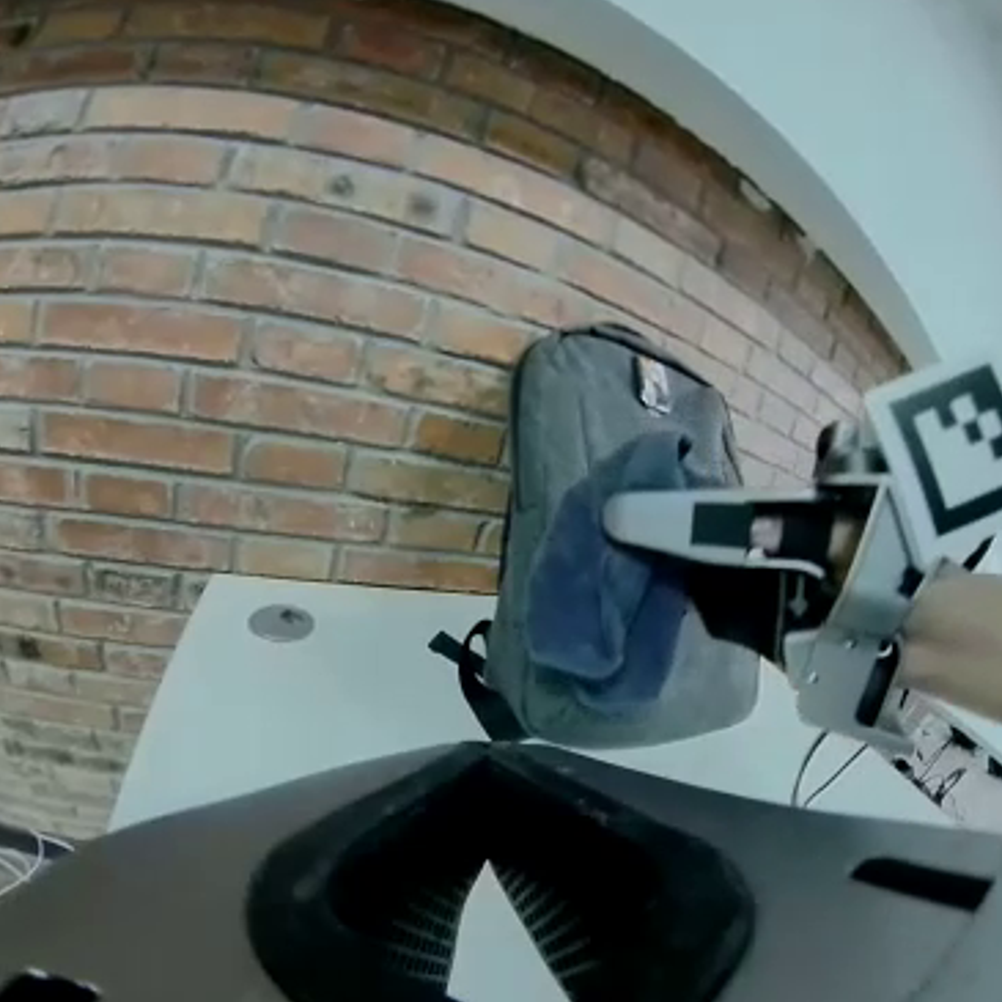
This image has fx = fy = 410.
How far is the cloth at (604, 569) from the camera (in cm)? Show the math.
True span ~ 7.5 cm
Opposite edges: (537, 562), (679, 577)
Apparent span = sqrt((679 - 537)**2 + (577 - 562)**2) = 143 px
Distance from the camera = focal length * true span / apparent span = 410 * 7.5 / 143 = 21.5 cm
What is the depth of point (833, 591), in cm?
13.5
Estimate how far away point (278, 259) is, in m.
0.336
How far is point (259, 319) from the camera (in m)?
0.355
